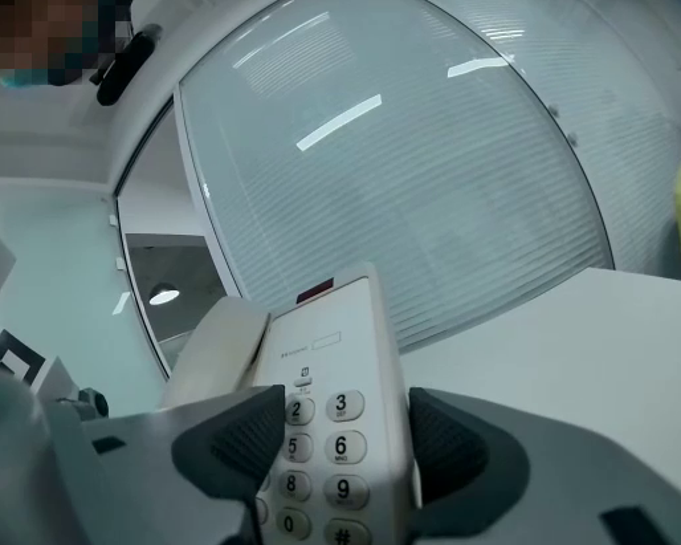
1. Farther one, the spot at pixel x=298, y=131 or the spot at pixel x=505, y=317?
The spot at pixel x=298, y=131
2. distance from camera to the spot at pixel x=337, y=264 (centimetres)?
51.6 cm
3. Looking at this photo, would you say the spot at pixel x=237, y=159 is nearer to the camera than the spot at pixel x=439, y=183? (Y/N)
N
